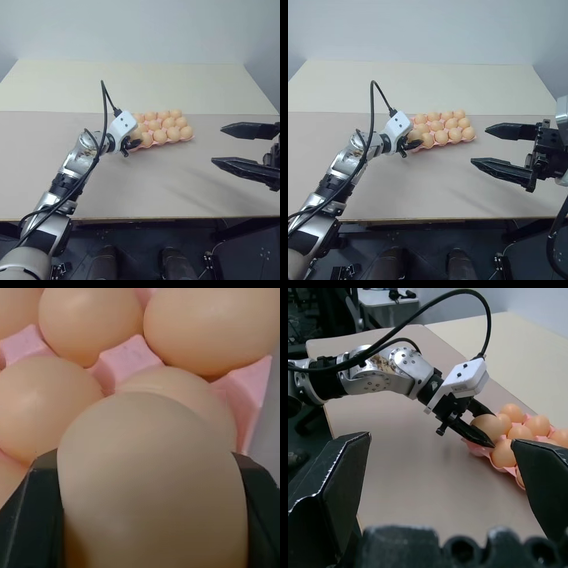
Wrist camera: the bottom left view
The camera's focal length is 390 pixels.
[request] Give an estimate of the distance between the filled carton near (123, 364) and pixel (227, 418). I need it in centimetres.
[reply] Approx. 4.1 centimetres
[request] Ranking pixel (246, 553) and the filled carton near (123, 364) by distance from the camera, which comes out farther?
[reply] The filled carton near (123, 364)
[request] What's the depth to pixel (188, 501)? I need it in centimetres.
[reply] Approx. 6.8 centimetres
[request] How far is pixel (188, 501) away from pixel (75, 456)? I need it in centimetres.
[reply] Approx. 2.3 centimetres
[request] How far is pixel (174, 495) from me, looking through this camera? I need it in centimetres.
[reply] Approx. 6.7 centimetres
